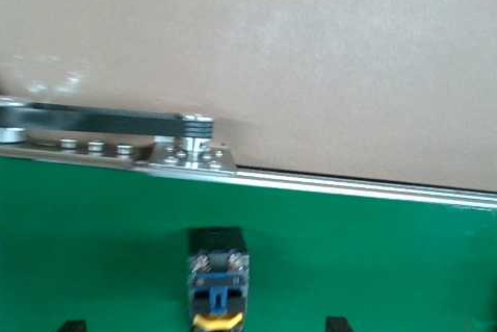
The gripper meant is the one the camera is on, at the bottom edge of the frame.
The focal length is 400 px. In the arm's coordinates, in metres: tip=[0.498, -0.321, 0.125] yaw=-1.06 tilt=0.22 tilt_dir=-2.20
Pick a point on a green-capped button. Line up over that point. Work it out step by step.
Green-capped button: at (218, 322)
Going straight down, the gripper lands at: (205, 277)
Gap right in the picture ≈ 0.006 m
Gap up in the picture ≈ -0.025 m
Picture right, in the arm's axes = (cos(yaw), sin(yaw)) = (cos(-1.06), sin(-1.06)) = (0.489, -0.872)
Picture up, in the arm's axes = (-sin(yaw), cos(yaw)) = (0.872, 0.489)
Move = gap right * picture right + gap up * picture up = 0.006 * (0.489, -0.872) + (-0.025) * (0.872, 0.489) = (-0.019, -0.017) m
Target = tip + move = (0.498, -0.321) + (-0.019, -0.017) = (0.479, -0.338) m
Distance to move = sqrt((-0.019)^2 + (-0.017)^2) = 0.025 m
Lined up already (within 0.02 m)? 0.025 >= 0.02, so no
